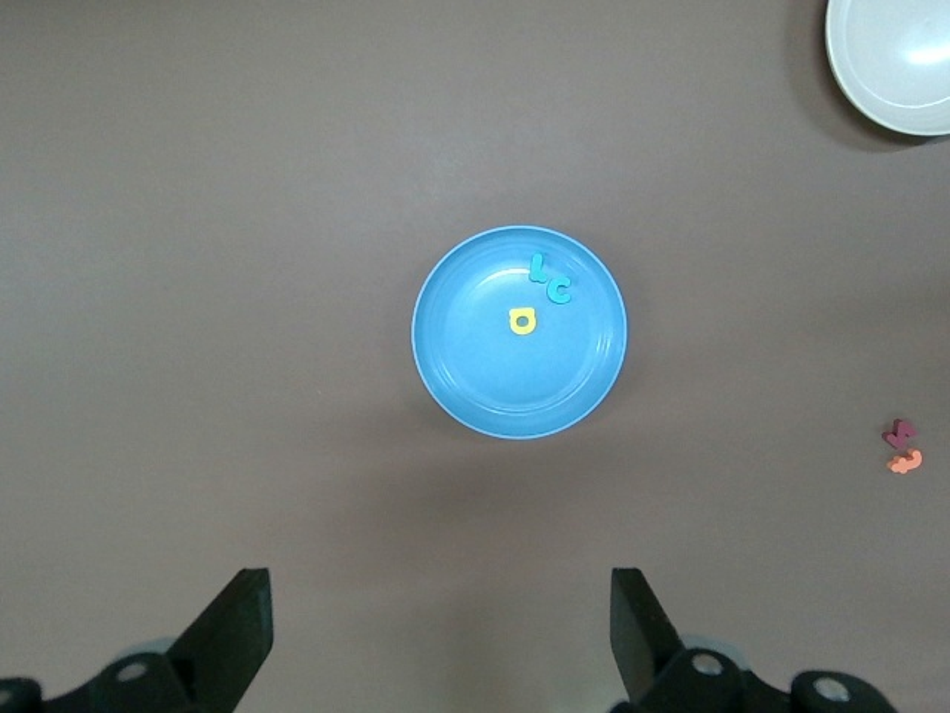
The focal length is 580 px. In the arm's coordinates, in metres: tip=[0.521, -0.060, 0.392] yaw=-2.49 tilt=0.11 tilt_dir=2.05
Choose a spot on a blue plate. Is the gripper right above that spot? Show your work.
Blue plate: pixel (475, 375)
Spot straight below the gripper: (476, 346)
Error right in the picture: about -0.001 m
Error up in the picture: about -0.028 m
Picture right, in the arm's axes = (cos(yaw), sin(yaw)) = (cos(-2.49), sin(-2.49)) = (-0.795, -0.606)
Picture up, in the arm's axes = (-sin(yaw), cos(yaw)) = (0.606, -0.795)
Move = error right * picture right + error up * picture up = -0.001 * (-0.795, -0.606) + (-0.028) * (0.606, -0.795) = (-0.016, 0.023) m
Goal = tip + move = (0.521, -0.060) + (-0.016, 0.023) = (0.505, -0.037) m
Distance to move = sqrt((-0.016)^2 + 0.023^2) = 0.028 m
Lined up (within 0.02 m)? 0.028 >= 0.02, so no
